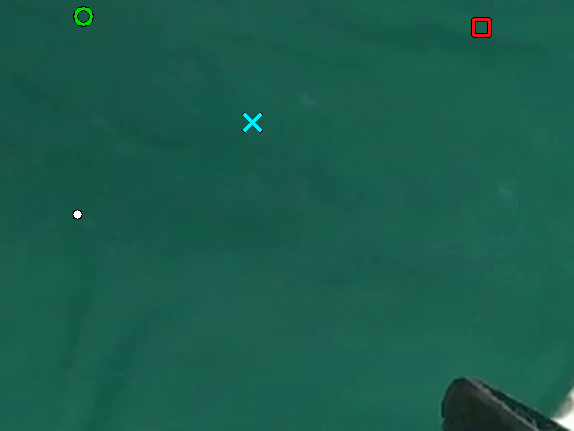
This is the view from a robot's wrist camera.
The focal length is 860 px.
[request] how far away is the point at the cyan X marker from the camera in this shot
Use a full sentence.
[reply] The point at the cyan X marker sits 10.4 inches from the camera.
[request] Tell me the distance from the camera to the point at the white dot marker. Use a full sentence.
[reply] The point at the white dot marker appears at a camera distance of 10.8 inches.
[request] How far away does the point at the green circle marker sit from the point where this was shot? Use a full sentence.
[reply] The depth of the point at the green circle marker is 9.6 inches.
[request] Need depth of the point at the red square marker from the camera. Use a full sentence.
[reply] The point at the red square marker lies at roughly 9.9 inches from the camera.
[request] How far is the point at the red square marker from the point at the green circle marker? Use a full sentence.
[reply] The vector from the point at the red square marker to the point at the green circle marker has a length of 4.4 inches.
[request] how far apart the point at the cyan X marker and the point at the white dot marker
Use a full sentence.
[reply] A string stretched from the point at the cyan X marker to the point at the white dot marker would measure 2.6 inches.
